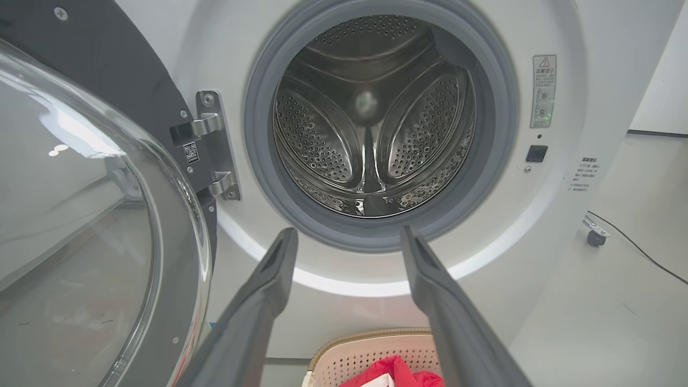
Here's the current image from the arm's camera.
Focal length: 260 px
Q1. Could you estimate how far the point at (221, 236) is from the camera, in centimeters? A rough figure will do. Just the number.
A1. 35

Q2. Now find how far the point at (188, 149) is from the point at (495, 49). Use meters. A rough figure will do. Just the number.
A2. 0.31

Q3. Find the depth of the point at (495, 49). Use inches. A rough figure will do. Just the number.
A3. 10

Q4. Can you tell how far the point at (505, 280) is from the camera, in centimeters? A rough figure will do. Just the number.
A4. 37

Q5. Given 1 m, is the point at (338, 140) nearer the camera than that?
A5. Yes

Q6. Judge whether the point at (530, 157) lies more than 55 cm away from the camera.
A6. No

